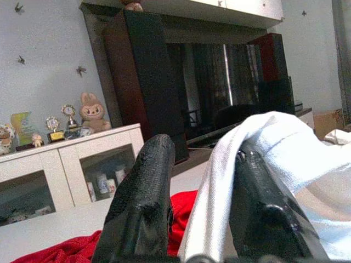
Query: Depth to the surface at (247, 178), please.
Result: Maybe 0.067 m.
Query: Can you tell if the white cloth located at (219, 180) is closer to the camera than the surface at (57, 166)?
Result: Yes.
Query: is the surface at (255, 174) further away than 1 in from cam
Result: Yes.
